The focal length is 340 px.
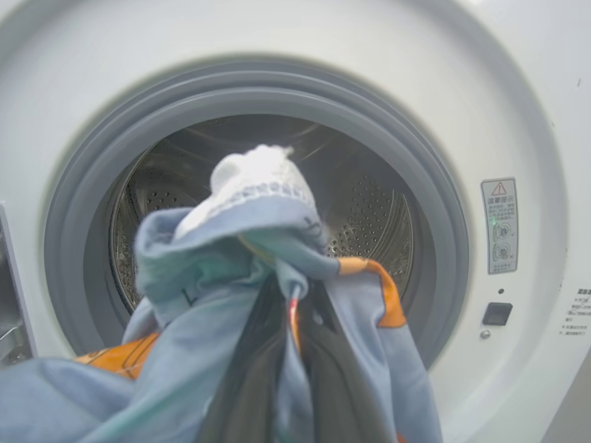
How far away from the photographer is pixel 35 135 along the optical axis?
192 millimetres

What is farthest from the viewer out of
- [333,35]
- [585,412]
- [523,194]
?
[585,412]

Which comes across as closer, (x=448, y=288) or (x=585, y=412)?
(x=448, y=288)

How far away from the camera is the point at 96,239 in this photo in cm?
23.7

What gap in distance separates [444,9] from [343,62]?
61 millimetres

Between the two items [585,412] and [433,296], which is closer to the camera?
[433,296]

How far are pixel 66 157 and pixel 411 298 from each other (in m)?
0.27

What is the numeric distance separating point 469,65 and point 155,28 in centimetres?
17.9

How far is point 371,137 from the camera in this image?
21.3cm

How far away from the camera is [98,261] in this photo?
250mm

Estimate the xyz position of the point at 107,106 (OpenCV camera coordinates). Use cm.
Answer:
(-10.6, -6.5, 19.1)

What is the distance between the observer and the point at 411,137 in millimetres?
215

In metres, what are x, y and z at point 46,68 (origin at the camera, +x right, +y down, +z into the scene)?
(-0.134, -0.082, 0.180)

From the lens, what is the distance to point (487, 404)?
11.72 inches

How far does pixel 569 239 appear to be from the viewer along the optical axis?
238 millimetres

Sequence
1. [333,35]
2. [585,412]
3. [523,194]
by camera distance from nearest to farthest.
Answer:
1. [333,35]
2. [523,194]
3. [585,412]

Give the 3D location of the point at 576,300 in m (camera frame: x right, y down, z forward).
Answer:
(0.220, 0.062, 0.259)

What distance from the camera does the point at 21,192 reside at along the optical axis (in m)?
0.20

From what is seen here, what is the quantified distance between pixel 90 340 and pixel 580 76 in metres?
0.38

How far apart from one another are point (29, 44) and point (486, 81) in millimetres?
257

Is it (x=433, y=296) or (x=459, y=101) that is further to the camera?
(x=433, y=296)

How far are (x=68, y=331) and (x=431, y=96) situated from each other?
0.29 meters

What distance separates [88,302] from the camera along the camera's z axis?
252 mm
